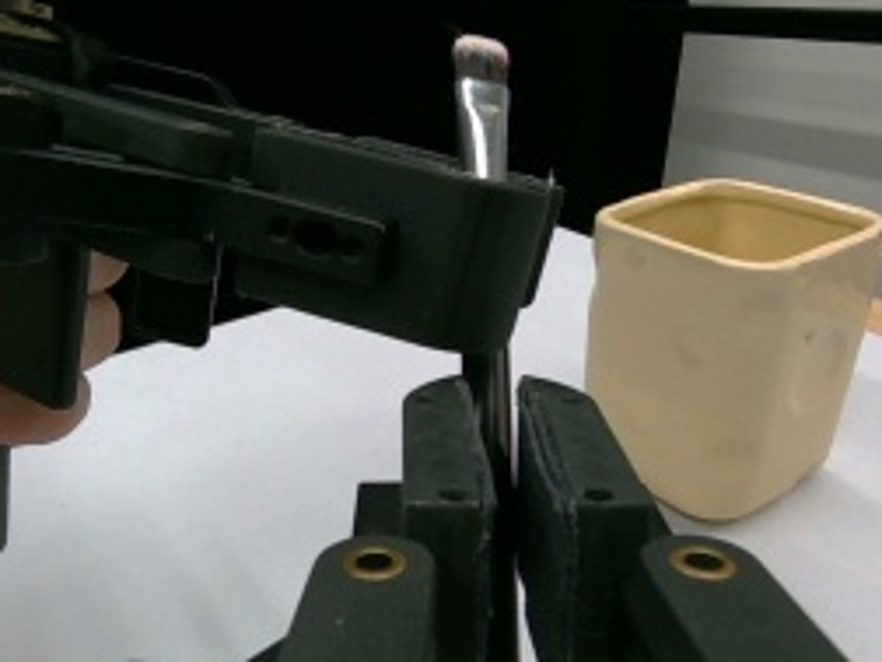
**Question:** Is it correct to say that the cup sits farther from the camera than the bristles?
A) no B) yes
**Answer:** B)

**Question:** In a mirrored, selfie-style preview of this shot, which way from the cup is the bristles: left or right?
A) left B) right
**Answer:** B)

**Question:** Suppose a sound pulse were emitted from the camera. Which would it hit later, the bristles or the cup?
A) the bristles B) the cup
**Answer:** B)

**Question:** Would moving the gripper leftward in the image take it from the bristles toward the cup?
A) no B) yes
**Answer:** A)

